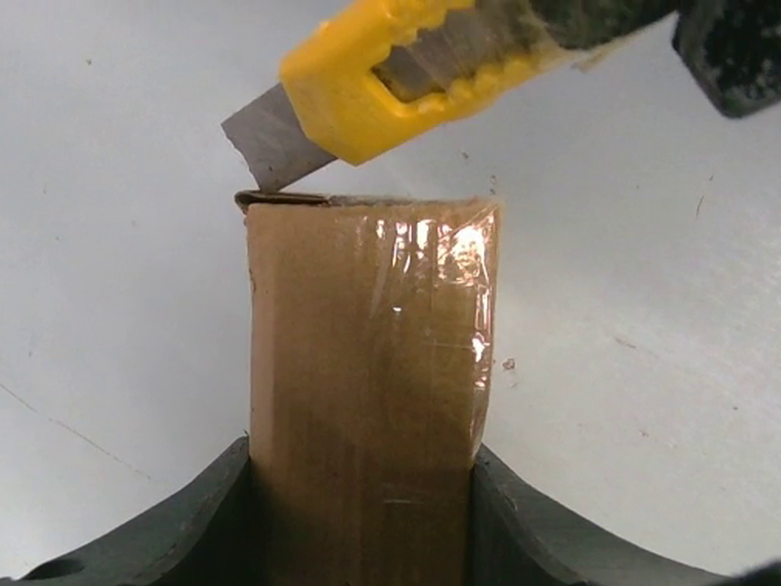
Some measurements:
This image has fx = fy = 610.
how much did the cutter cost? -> there's no way to tell its price from the photo.
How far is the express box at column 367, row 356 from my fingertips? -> 3.7 cm
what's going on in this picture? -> a yellow utility knife has its blade at the top edge of a taped brown cardboard box, which is held between dark gripper fingers over a pale, scuffed surface.
